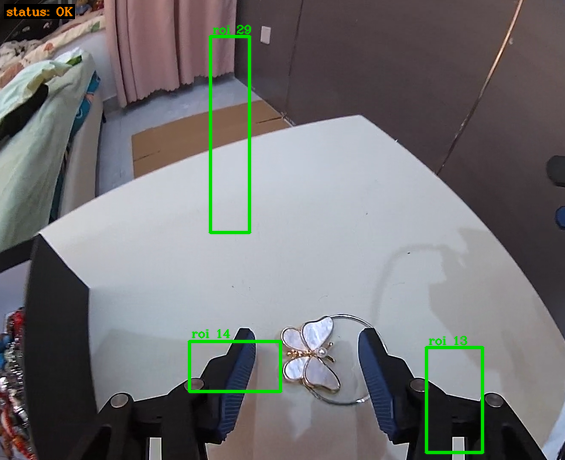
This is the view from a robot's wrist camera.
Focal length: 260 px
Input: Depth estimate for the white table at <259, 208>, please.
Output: The camera is 187mm from the white table at <259, 208>.
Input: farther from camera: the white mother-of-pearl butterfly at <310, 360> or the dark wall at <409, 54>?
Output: The dark wall, I'd say.
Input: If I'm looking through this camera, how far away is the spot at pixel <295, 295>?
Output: I'd say 148mm.
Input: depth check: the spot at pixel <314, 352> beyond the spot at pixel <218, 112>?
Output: no
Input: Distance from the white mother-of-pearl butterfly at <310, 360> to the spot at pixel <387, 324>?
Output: ~51mm
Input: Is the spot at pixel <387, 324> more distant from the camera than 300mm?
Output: no
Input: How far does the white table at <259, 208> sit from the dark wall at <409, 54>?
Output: Estimated: 624mm.
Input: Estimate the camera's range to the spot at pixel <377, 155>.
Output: It's roughly 239mm from the lens.
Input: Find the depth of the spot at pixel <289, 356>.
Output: I'd estimate 126mm.
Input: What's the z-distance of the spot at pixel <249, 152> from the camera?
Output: Depth: 227mm.
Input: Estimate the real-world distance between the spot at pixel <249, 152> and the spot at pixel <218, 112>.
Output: 1127mm or so.
